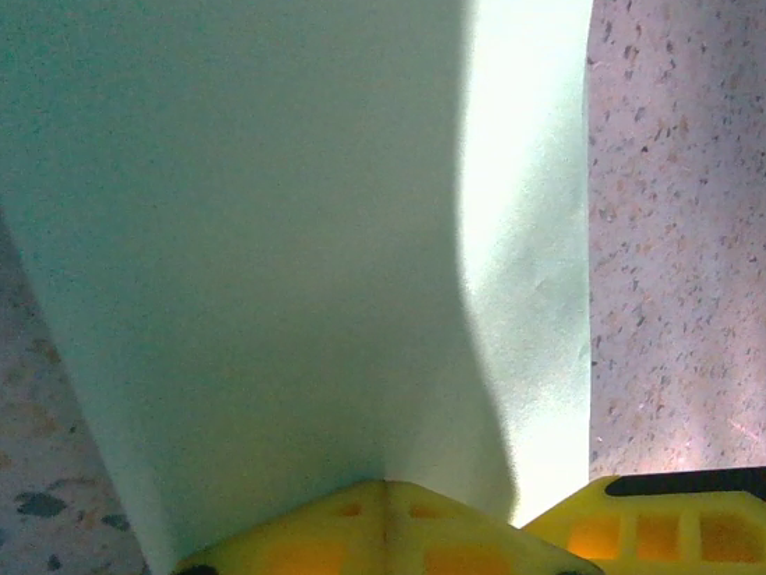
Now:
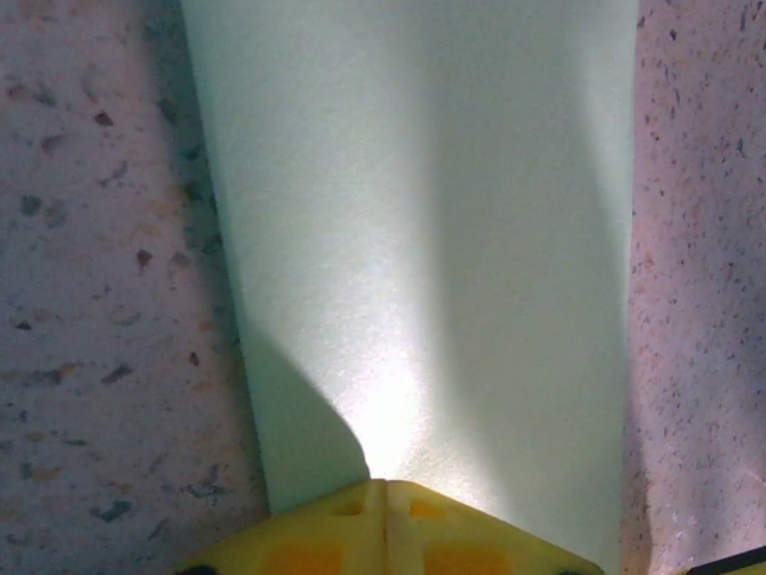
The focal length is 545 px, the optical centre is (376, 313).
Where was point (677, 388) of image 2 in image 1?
[699, 282]
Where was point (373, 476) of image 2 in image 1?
moved
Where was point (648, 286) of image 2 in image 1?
[680, 156]
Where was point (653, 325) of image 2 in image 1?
[682, 203]
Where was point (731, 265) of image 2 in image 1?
[763, 156]
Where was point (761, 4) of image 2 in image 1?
out of view
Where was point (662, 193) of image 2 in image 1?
[702, 50]
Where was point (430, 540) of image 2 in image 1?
on the gripper
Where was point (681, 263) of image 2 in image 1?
[715, 138]
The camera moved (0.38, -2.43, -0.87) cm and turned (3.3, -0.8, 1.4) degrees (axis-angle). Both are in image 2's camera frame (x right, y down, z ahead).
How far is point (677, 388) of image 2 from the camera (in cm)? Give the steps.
In image 1: (699, 282)
Lens distortion: small
Corrected for the turn = (699, 282) rotated by (-3.3, 0.8, -1.4) degrees = (708, 305)
Parallax in y = 305 − 388 = -83 px
Pixels from centre = 305 − 313 = -8 px
Depth = (focal length × move down − pixels from centre × move ahead) ÷ parallax = (545 × (-2.43) − (-8) × (-0.87)) ÷ (-83) = (-1324.35 − 6.96) ÷ (-83) = -1331.31 ÷ (-83) = 16.0 cm
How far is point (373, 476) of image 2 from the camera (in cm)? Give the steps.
In image 1: it moved, so can't triangulate
Estimated depth ≈ 9.2 cm
